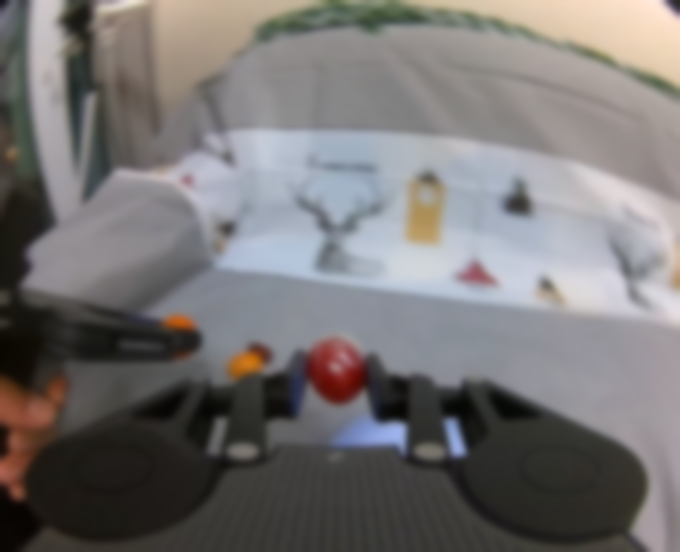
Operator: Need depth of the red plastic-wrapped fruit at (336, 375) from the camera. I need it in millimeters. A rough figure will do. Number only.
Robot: 124
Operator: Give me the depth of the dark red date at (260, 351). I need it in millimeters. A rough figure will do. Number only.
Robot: 372
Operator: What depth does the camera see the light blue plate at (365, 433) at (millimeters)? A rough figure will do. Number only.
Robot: 281
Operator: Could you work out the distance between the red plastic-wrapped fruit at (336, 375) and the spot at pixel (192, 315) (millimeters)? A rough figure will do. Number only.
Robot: 391
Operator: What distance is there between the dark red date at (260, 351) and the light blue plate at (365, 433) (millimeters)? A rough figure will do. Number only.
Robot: 163
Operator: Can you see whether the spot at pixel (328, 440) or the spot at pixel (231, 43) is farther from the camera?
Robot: spot at pixel (231, 43)
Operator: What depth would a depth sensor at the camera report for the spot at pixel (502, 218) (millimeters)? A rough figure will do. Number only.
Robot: 499
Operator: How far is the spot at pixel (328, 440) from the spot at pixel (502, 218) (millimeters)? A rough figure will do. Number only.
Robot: 457
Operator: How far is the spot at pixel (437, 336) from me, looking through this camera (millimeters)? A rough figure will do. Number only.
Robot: 407
